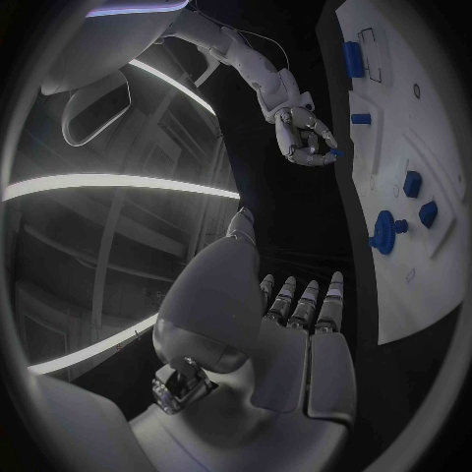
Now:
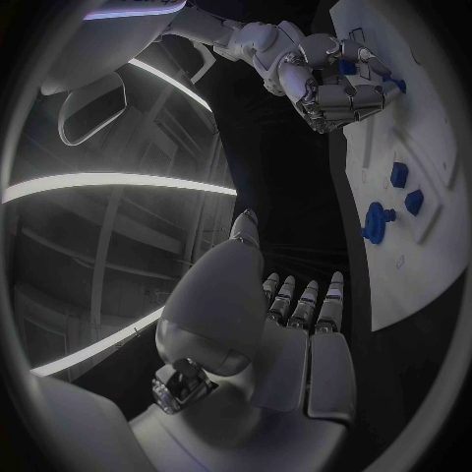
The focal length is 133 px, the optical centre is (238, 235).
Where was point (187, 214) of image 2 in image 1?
[190, 217]
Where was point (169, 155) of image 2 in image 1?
[173, 158]
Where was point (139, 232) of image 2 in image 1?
[141, 234]
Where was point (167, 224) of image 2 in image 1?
[170, 227]
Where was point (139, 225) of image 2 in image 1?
[141, 227]
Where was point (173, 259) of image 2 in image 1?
[175, 261]
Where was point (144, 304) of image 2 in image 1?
[145, 306]
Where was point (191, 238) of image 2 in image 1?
[193, 241]
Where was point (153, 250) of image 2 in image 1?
[156, 252]
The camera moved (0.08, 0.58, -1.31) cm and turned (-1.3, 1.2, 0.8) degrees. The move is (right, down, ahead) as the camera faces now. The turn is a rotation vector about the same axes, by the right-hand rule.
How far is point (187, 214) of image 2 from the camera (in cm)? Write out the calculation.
Same point in image 1: (190, 217)
Lens distortion: small
With the camera's turn undone = (190, 217) rotated by (1.3, -1.2, -0.8) degrees = (186, 214)
Parallax in x = 186 - 187 = -1 px, too small to triangulate
Depth ≈ 292.4 cm
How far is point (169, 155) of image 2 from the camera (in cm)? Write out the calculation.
Same point in image 1: (173, 158)
Lens distortion: too large to triangulate
Depth ≈ 212.8 cm
